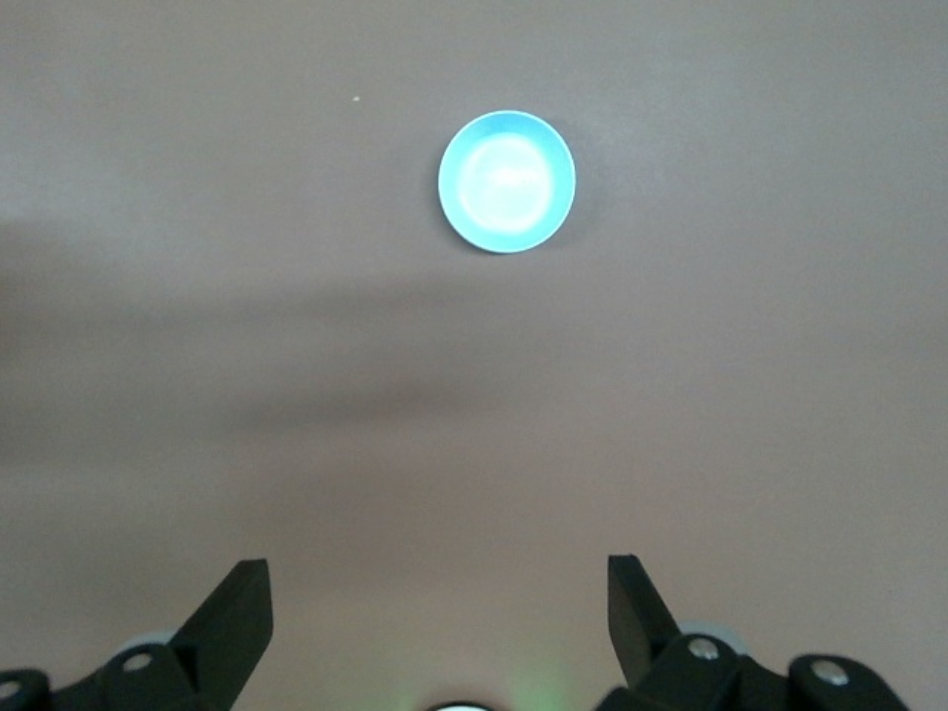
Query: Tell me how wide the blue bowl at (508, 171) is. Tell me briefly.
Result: Edge to edge, the blue bowl at (508, 171) spans 12.5 cm.
